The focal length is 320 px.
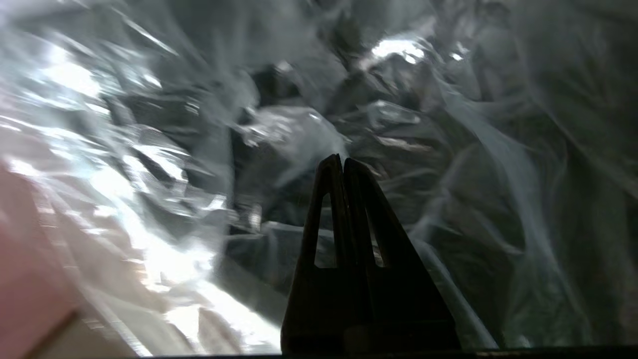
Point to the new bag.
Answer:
(149, 164)

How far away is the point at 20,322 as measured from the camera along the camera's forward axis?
1.869ft
